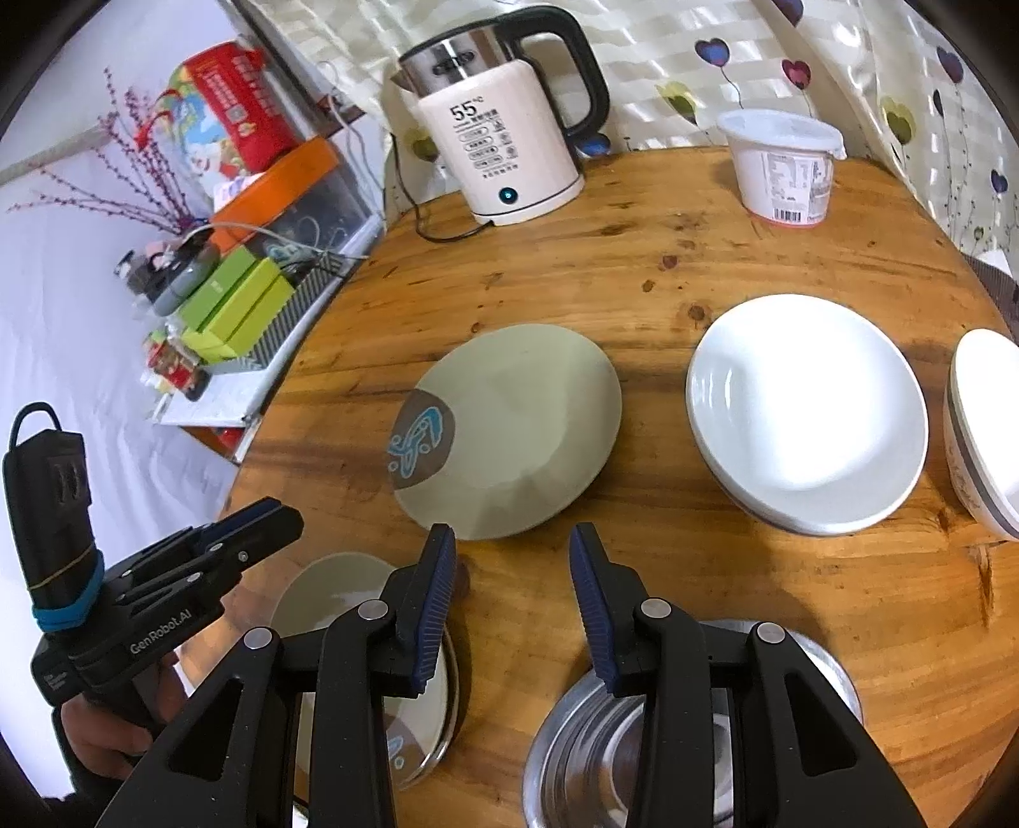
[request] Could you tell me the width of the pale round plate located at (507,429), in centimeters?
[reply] about 14.9 centimeters
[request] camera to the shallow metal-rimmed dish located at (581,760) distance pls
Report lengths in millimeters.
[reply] about 114 millimeters
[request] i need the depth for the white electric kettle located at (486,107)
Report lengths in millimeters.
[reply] about 283 millimeters
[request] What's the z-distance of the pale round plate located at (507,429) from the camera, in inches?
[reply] about 9.3 inches
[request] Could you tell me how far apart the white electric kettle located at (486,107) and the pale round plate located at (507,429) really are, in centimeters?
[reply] about 31.7 centimeters
